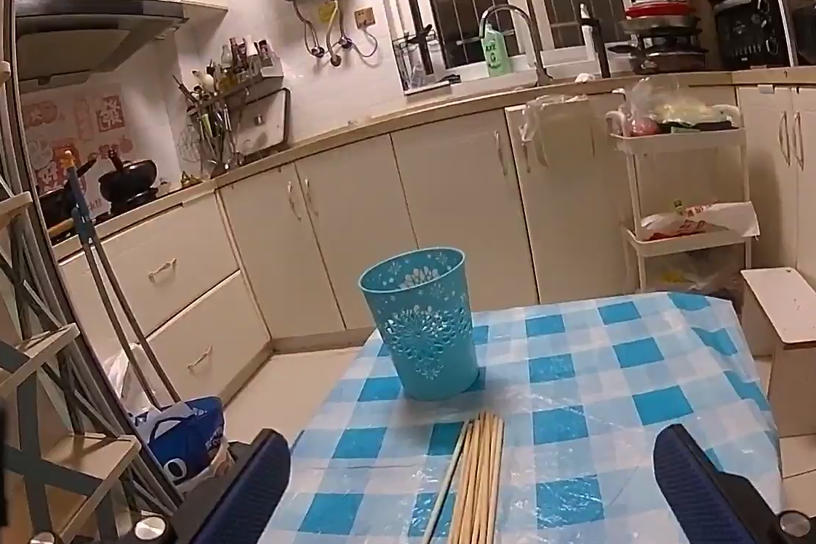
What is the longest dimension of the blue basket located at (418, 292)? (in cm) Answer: 19.6 cm
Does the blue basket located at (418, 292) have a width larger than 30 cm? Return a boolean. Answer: false
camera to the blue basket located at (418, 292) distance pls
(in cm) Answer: 47.9 cm
